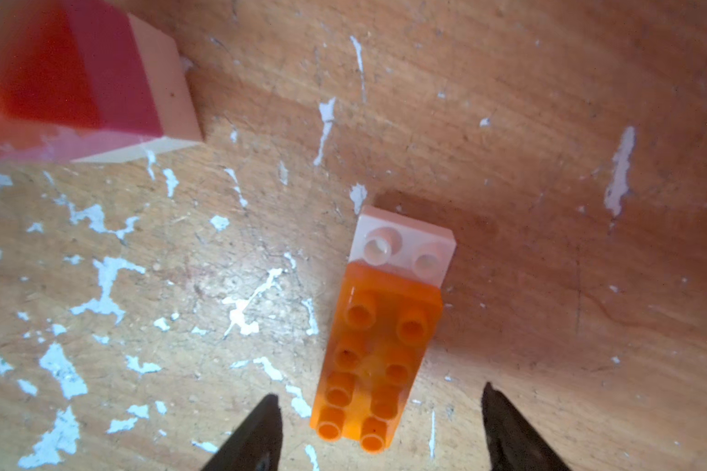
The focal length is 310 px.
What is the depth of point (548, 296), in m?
0.12
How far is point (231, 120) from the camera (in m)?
0.11
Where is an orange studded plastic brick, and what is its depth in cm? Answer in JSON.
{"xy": [387, 312], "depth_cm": 9.2}
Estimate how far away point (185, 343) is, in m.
0.12
